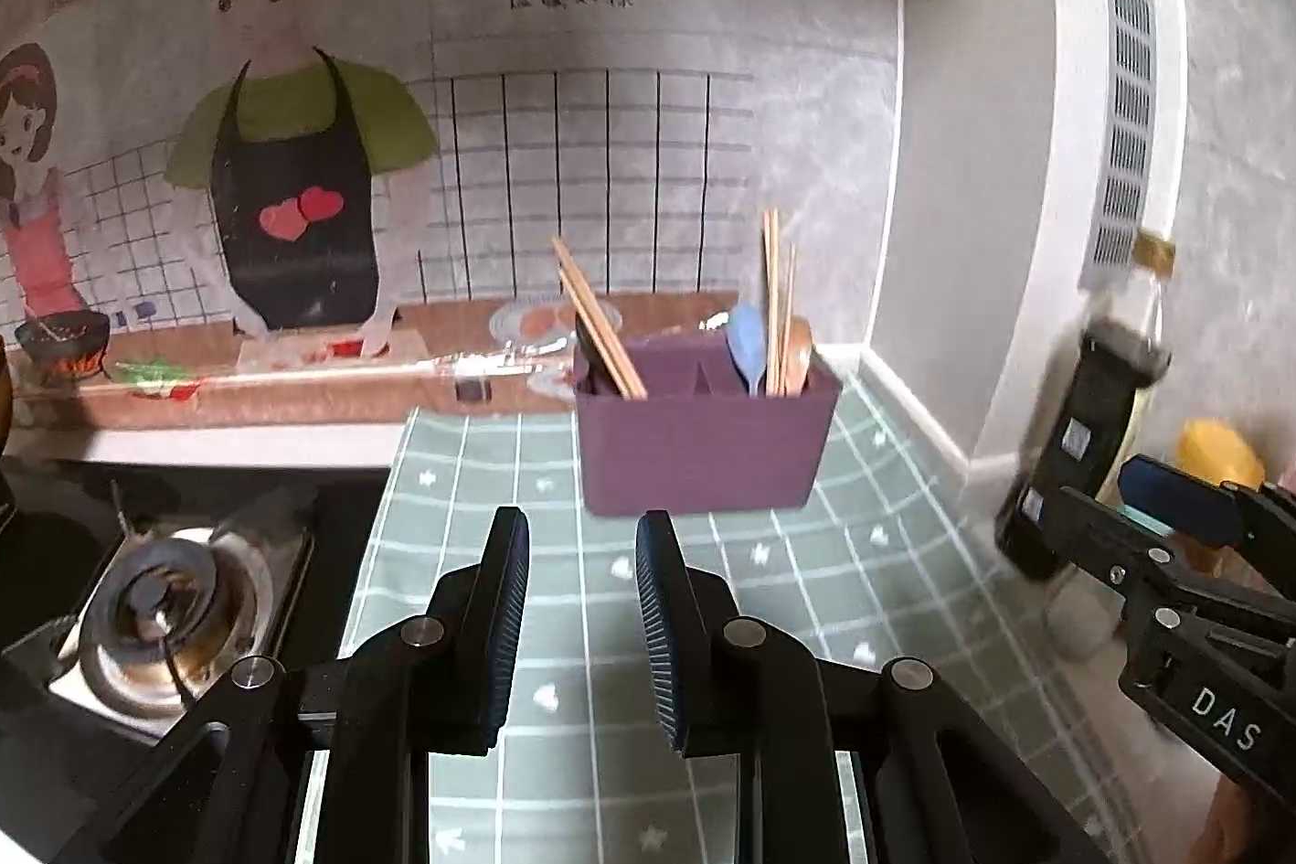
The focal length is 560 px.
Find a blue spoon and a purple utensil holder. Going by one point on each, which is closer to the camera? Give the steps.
Blue spoon: at (746, 325), depth ≈ 42.2 cm
Purple utensil holder: at (700, 445), depth ≈ 37.9 cm
Depths: 37.9 < 42.2
Closer: purple utensil holder
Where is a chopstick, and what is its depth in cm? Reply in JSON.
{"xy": [573, 281], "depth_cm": 41.7}
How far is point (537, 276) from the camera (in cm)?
47.9
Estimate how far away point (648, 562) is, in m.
0.104
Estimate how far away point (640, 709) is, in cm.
27.7
